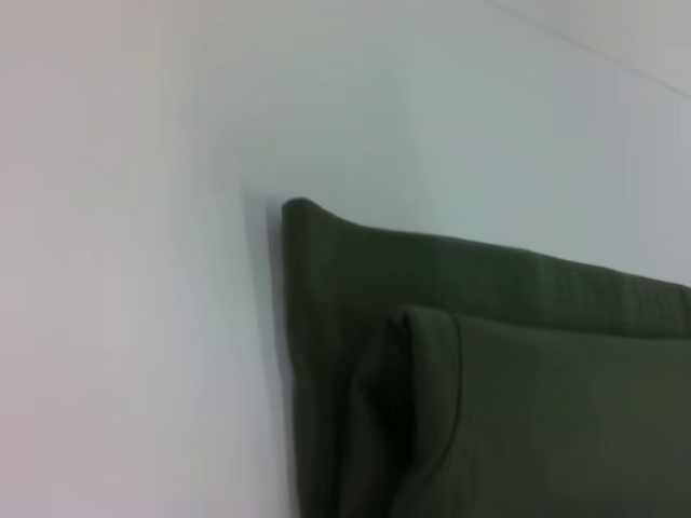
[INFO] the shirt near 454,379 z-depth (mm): 251
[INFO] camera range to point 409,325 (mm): 239
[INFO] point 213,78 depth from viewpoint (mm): 252
